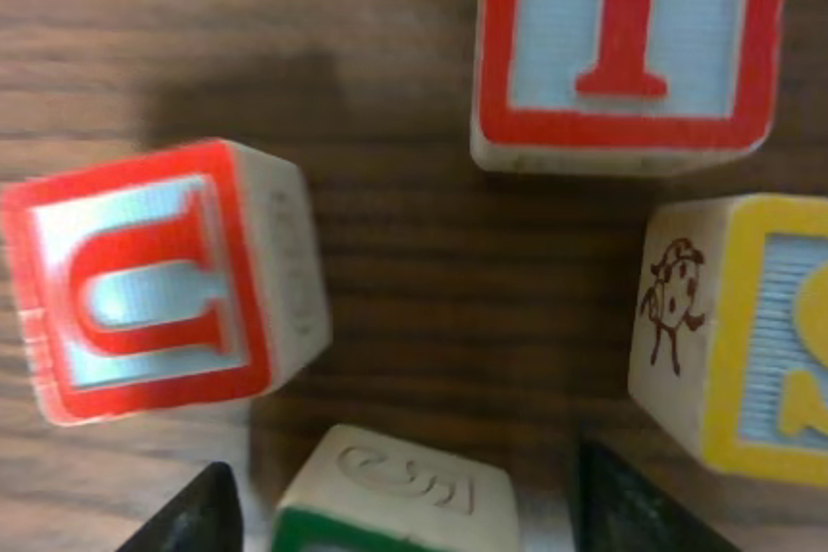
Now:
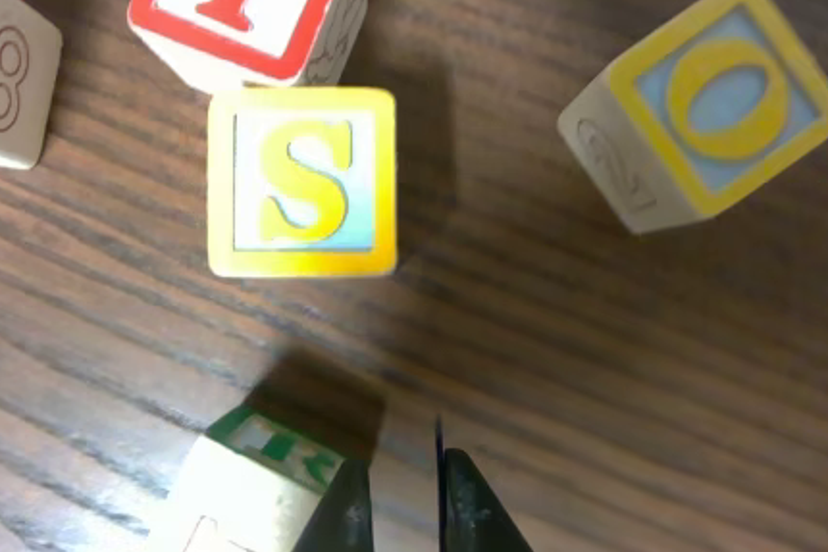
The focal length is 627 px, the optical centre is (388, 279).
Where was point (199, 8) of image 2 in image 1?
[579, 85]
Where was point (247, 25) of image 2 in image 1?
[662, 88]
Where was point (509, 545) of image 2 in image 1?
on the gripper
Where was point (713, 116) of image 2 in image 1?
out of view
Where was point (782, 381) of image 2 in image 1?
out of view
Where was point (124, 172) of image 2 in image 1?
[436, 310]
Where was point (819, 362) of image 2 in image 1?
out of view
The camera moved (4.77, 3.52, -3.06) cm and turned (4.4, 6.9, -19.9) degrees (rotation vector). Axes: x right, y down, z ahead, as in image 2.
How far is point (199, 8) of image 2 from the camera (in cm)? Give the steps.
Match in image 1: (579, 85)
Lens distortion: small
With the camera's turn undone = (579, 85) rotated by (-4.4, -6.9, 19.9) degrees = (541, 201)
Disparity in x = 541 − 199 = 342 px
Pixels from centre = 541 − 388 = 153 px
Depth = (focal length × move right − pixels from centre × move ahead) ÷ disparity = (627 × 4.77 − 153 × (-3.06)) ÷ 342 = (2990.79 − (-468.18)) ÷ 342 = 3458.97 ÷ 342 = 10.1 cm
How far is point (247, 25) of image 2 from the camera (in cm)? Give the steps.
Match in image 1: (662, 88)
Lens distortion: small
With the camera's turn undone = (662, 88) rotated by (-4.4, -6.9, 19.9) degrees = (611, 231)
Disparity in x = 611 − 247 = 364 px
Pixels from centre = 611 − 388 = 223 px
Depth = (focal length × move right − pixels from centre × move ahead) ÷ disparity = (627 × 4.77 − 223 × (-3.06)) ÷ 364 = (2990.79 − (-682.38)) ÷ 364 = 3673.17 ÷ 364 = 10.1 cm
